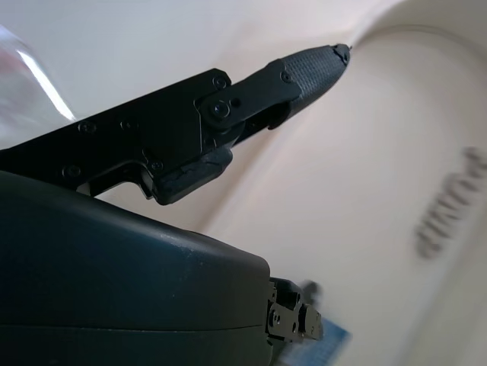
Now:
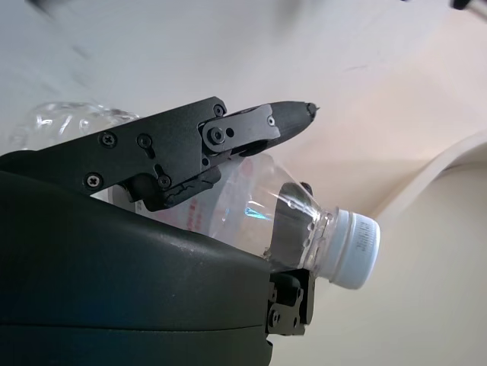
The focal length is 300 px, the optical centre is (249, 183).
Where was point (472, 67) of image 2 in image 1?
out of view
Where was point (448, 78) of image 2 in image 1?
out of view
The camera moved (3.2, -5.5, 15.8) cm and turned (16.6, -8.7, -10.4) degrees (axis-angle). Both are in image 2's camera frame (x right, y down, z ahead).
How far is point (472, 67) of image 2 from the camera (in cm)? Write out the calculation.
Match in image 1: out of view, so can't triangulate
Depth by eye ≈ 66.9 cm
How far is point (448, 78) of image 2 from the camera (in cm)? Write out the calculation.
Match in image 1: out of view, so can't triangulate
Depth by eye ≈ 67.8 cm
